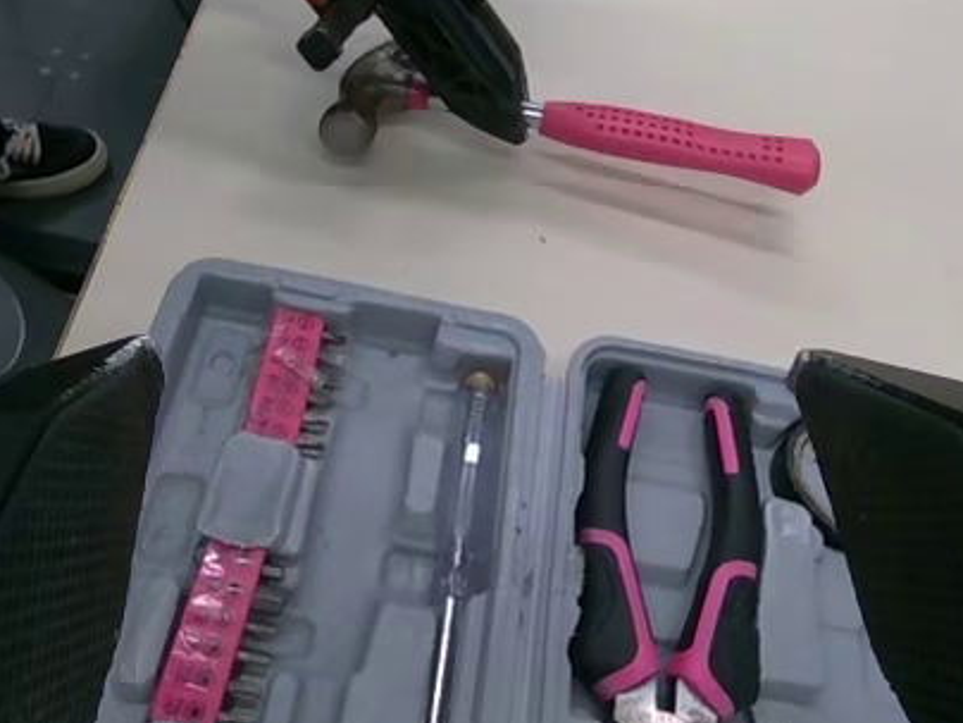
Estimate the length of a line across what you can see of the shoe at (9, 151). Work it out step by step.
True size: about 9.5 cm
Edge pixels: (8, 120), (11, 199)
Size in pixels = sqrt((11 - 8)^2 + (199 - 120)^2) = 79 px
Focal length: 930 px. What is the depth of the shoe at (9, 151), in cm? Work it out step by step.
Depth = focal length * true size / size in pixels = 930 * 9.5 / 79 = 111.8 cm
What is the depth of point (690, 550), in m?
0.269
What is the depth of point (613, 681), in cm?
23.6
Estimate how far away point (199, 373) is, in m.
0.291
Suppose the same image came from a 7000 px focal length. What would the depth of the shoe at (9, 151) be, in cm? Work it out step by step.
Depth = focal length * true size / size in pixels = 7000 * 9.5 / 79 = 841.8 cm
